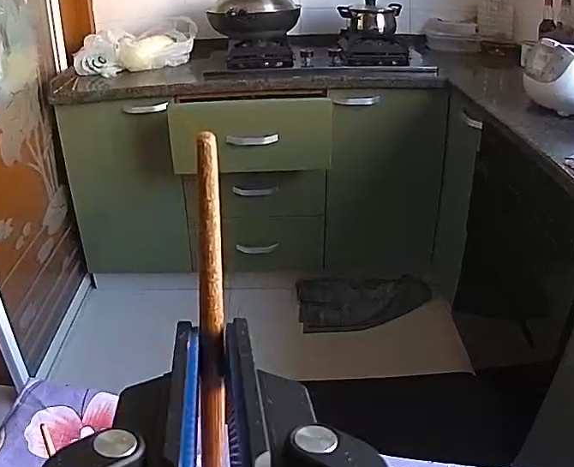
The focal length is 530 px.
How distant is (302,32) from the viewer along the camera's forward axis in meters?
2.002

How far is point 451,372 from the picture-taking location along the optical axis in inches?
60.93

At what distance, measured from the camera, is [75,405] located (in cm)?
55.6

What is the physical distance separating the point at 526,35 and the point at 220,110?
50.32 inches

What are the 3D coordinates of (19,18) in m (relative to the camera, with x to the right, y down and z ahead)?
(-0.790, -0.653, 1.348)

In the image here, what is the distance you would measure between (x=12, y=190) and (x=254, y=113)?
731 mm

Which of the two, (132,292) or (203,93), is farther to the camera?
(132,292)

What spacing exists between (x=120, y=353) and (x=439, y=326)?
3.552ft

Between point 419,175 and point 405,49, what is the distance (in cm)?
43.9

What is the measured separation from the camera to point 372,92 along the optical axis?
5.153 feet

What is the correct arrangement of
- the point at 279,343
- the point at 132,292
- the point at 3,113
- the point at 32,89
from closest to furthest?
the point at 3,113
the point at 32,89
the point at 279,343
the point at 132,292

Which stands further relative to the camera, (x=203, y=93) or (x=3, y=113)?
(x=203, y=93)

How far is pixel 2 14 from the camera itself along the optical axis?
1250mm

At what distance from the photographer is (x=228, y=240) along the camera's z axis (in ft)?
6.009

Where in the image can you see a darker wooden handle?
(207, 230)

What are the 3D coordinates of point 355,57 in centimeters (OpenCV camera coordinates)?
(23.8, -57.7, 168.1)

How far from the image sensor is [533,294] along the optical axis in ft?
3.614

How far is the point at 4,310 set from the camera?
1260 millimetres
